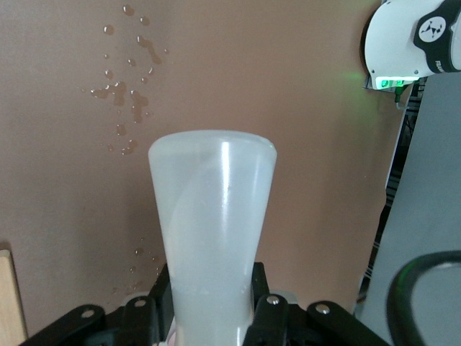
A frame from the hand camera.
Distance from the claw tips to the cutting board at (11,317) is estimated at 312 millimetres.
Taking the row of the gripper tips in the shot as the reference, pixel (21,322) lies below it.
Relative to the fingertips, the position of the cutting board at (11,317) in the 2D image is lower.
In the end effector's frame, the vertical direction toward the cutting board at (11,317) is down.
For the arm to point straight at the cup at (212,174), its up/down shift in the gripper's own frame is 65 millimetres up.
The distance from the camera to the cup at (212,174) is 113 millimetres.
